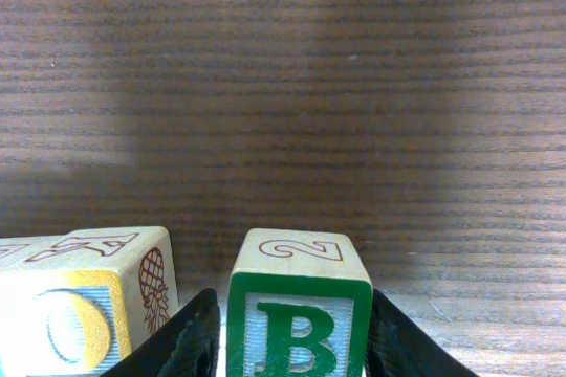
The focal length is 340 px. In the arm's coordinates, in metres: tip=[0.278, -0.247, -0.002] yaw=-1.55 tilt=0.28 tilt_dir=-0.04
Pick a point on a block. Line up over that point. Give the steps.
Block: pixel (301, 287)
Spot straight below the gripper: (283, 309)
Offset right in the image ≈ 0.003 m
Offset up in the image ≈ 0.015 m
Image right, in the arm's axes = (cos(yaw), sin(yaw)) = (cos(-1.55), sin(-1.55)) = (0.021, -1.000)
Image up, in the arm's axes = (-sin(yaw), cos(yaw)) = (1.000, 0.021)
Move = offset right · image right + offset up · image up = 0.003 · (0.021, -1.000) + 0.015 · (1.000, 0.021) = (0.015, -0.003) m
Target = tip + move = (0.278, -0.247) + (0.015, -0.003) = (0.293, -0.250) m
Length of the move = √(0.015² + (-0.003)²) = 0.015 m
Lined up before the move (within 0.02 m)? 0.015 < 0.02, so yes
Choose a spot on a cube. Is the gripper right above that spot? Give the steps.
Cube: pixel (64, 298)
Spot straight below the gripper: (283, 309)
Offset right in the image ≈ -0.047 m
Offset up in the image ≈ 0.014 m
Image right, in the arm's axes = (cos(yaw), sin(yaw)) = (cos(-1.55), sin(-1.55)) = (0.021, -1.000)
Image up, in the arm's axes = (-sin(yaw), cos(yaw)) = (1.000, 0.021)
Move = offset right · image right + offset up · image up = -0.047 · (0.021, -1.000) + 0.014 · (1.000, 0.021) = (0.013, 0.047) m
Target = tip + move = (0.278, -0.247) + (0.013, 0.047) = (0.291, -0.200) m
Length of the move = √(0.013² + 0.047²) = 0.049 m
Lined up (within 0.02 m)? 0.049 ≥ 0.02, so no
